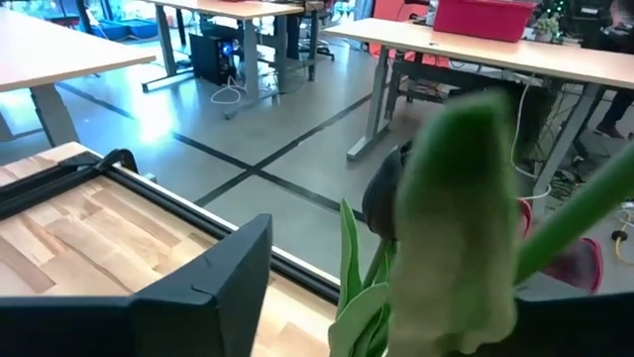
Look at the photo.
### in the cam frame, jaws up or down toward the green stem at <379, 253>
The answer is down.

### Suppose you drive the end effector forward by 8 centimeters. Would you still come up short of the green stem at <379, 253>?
No.

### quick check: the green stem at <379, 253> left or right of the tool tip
Right, no doubt.

